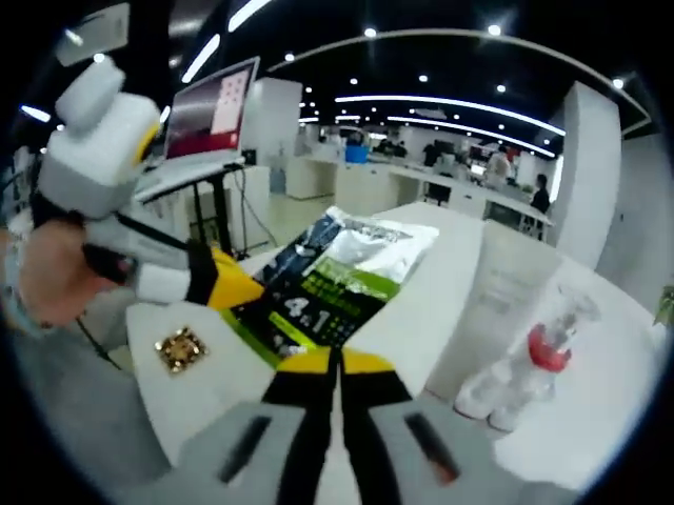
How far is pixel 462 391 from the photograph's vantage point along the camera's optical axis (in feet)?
0.334

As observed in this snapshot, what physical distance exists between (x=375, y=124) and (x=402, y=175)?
10.694 feet

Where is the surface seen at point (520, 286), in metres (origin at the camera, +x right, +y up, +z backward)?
(0.109, -0.021, -0.096)

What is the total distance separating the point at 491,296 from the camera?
0.362 feet

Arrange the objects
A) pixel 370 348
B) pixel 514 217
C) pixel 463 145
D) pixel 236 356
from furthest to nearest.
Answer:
pixel 463 145
pixel 514 217
pixel 370 348
pixel 236 356

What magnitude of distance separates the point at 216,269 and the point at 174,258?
2.9 cm

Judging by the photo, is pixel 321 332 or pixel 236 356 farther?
pixel 236 356

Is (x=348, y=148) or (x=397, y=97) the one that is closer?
(x=348, y=148)

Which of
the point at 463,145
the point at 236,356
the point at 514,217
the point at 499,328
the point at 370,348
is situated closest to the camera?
the point at 499,328

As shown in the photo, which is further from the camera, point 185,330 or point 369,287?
point 185,330

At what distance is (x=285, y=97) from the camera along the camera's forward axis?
3527 mm

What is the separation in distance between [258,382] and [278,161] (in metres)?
4.377

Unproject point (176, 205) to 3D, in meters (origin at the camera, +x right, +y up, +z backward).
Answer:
(-1.167, 0.329, -1.261)

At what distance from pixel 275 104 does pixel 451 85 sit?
350.8cm

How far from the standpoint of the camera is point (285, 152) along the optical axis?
158.03 inches

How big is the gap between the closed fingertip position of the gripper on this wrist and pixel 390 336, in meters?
0.160

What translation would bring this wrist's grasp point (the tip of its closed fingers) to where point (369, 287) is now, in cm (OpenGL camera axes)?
(1.0, 3.0, -2.2)

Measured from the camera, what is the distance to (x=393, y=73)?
10.391ft

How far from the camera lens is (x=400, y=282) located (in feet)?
0.483

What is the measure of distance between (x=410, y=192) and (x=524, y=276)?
320.7cm

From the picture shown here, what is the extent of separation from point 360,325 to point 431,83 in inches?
194.88

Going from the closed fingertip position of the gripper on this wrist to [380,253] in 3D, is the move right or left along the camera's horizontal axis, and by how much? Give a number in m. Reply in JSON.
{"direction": "right", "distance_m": 0.022}

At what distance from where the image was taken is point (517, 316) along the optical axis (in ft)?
0.326

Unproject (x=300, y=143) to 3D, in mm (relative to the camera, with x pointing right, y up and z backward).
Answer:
(-723, 2104, -3911)

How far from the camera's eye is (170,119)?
0.429 m

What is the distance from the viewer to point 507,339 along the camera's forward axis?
0.345 feet

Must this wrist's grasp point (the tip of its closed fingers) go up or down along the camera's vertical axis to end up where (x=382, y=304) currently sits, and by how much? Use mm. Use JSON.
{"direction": "up", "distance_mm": 20}
